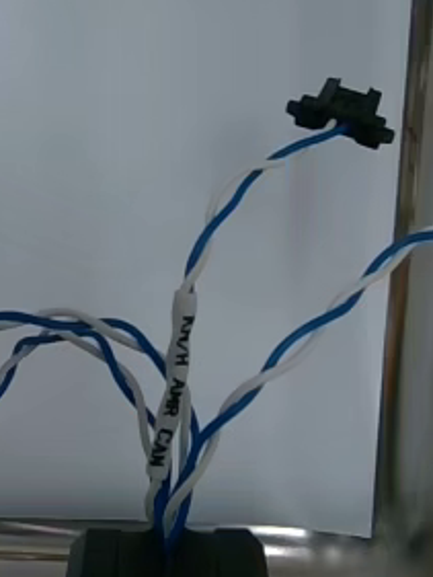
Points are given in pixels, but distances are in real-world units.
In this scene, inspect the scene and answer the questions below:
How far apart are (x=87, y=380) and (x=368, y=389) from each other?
0.070 m

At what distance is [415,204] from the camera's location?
0.615ft

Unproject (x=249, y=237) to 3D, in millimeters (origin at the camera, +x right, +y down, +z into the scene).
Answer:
(8, -12, 192)

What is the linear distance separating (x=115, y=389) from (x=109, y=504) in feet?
0.116

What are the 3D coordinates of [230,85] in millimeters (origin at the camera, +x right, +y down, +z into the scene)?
(3, -45, 176)

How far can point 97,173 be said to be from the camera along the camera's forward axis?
0.605 feet

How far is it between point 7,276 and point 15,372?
2.7 centimetres

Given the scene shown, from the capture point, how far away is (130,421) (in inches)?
8.42

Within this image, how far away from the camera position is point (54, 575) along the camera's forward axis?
0.222 metres

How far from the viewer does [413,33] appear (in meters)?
0.172

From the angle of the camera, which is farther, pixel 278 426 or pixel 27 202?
pixel 278 426

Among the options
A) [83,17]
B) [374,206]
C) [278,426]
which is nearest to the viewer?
[83,17]

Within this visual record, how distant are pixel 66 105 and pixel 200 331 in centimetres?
6.4

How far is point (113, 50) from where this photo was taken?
6.77 inches

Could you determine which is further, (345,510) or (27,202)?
(345,510)

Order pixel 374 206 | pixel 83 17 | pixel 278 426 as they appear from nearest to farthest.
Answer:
pixel 83 17, pixel 374 206, pixel 278 426

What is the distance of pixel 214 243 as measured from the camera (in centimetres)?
19.3

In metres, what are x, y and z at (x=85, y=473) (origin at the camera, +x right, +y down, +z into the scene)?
(-0.035, 0.048, 0.220)

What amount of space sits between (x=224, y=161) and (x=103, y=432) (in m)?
0.079

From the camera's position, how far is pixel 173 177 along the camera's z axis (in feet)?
0.608

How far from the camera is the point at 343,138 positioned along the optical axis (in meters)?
0.182

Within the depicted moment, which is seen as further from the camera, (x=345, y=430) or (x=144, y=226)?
(x=345, y=430)

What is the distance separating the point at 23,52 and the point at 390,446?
0.132 meters
